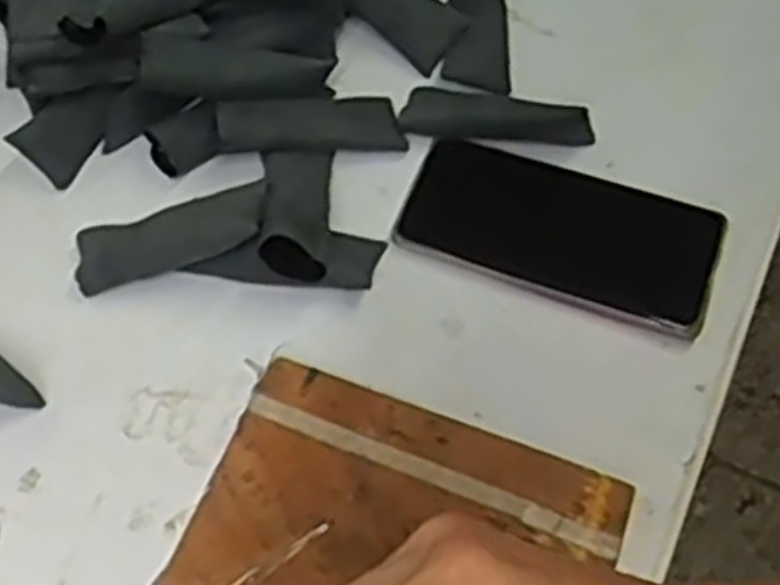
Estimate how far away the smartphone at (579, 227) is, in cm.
54.2
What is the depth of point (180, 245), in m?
0.520
